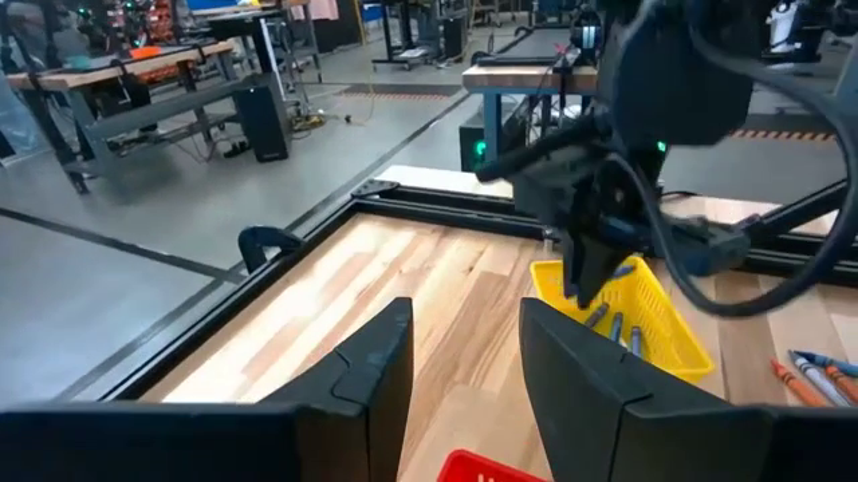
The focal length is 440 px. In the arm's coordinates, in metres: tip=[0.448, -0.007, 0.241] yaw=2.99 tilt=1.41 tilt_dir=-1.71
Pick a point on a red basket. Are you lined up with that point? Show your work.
Red basket: pixel (472, 462)
Spot straight below the gripper: below the image
Gap right in the image ≈ -0.001 m
Gap up in the image ≈ 0.089 m
Image right, in the arm's axes = (cos(yaw), sin(yaw)) = (cos(2.99), sin(2.99)) = (-0.989, 0.151)
Image up, in the arm's axes = (-sin(yaw), cos(yaw)) = (-0.151, -0.989)
Move = gap right × image right + gap up × image up = -0.001 × (-0.989, 0.151) + 0.089 × (-0.151, -0.989) = (-0.012, -0.088) m
New position = tip + move = (0.448, -0.007) + (-0.012, -0.088) = (0.436, -0.095) m
Length of the move = √((-0.012)² + (-0.088)²) = 0.089 m
Lined up (within 0.02 m)? 0.089 ≥ 0.02, so no
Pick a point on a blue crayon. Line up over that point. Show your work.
Blue crayon: pixel (821, 360)
Spot straight below the gripper: below the image
Gap right in the image ≈ 0.312 m
Gap up in the image ≈ 0.196 m
Image right, in the arm's axes = (cos(yaw), sin(yaw)) = (cos(2.99), sin(2.99)) = (-0.989, 0.151)
Image up, in the arm's axes = (-sin(yaw), cos(yaw)) = (-0.151, -0.989)
Move = gap right × image right + gap up × image up = 0.312 × (-0.989, 0.151) + 0.196 × (-0.151, -0.989) = (-0.338, -0.147) m
New position = tip + move = (0.448, -0.007) + (-0.338, -0.147) = (0.110, -0.154) m
Length of the move = √((-0.338)² + (-0.147)²) = 0.369 m
Already lined up (within 0.02 m)? 0.369 ≥ 0.02, so no
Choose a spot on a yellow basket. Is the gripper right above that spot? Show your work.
Yellow basket: pixel (633, 293)
Spot straight below the gripper: below the image
Gap right in the image ≈ 0.176 m
Gap up in the image ≈ 0.277 m
Image right, in the arm's axes = (cos(yaw), sin(yaw)) = (cos(2.99), sin(2.99)) = (-0.989, 0.151)
Image up, in the arm's axes = (-sin(yaw), cos(yaw)) = (-0.151, -0.989)
Move = gap right × image right + gap up × image up = 0.176 × (-0.989, 0.151) + 0.277 × (-0.151, -0.989) = (-0.216, -0.247) m
New position = tip + move = (0.448, -0.007) + (-0.216, -0.247) = (0.232, -0.254) m
Length of the move = √((-0.216)² + (-0.247)²) = 0.328 m
Lined up (within 0.02 m)? 0.328 ≥ 0.02, so no
